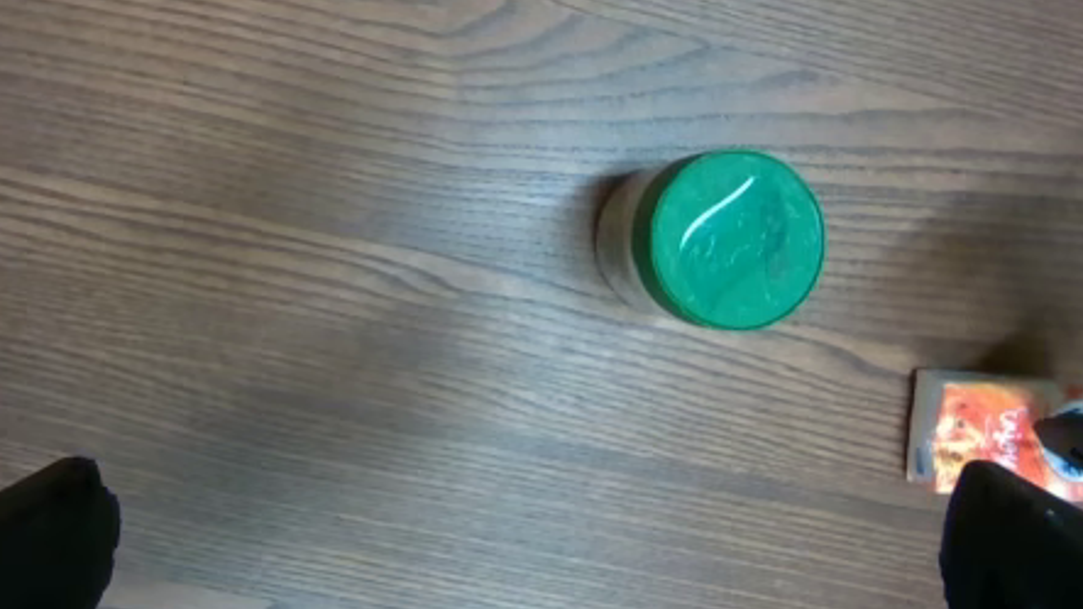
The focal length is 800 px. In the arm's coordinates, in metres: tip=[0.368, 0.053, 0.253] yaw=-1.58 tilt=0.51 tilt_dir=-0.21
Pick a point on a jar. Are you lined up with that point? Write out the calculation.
Jar: at (710, 236)
Going straight down, the gripper lands at: (429, 326)
Offset right in the picture ≈ 0.095 m
Offset up in the picture ≈ 0.039 m
Picture right, in the arm's axes = (cos(yaw), sin(yaw)) = (cos(-1.58), sin(-1.58)) = (-0.009, -1.000)
Picture up, in the arm's axes = (-sin(yaw), cos(yaw)) = (1.000, -0.009)
Move = offset right · picture right + offset up · picture up = 0.095 · (-0.009, -1.000) + 0.039 · (1.000, -0.009) = (0.038, -0.095) m
Goal = tip + move = (0.368, 0.053) + (0.038, -0.095) = (0.406, -0.042) m
Distance to move = √(0.038² + (-0.095)²) = 0.102 m
Lined up (within 0.02 m)? 0.102 ≥ 0.02, so no
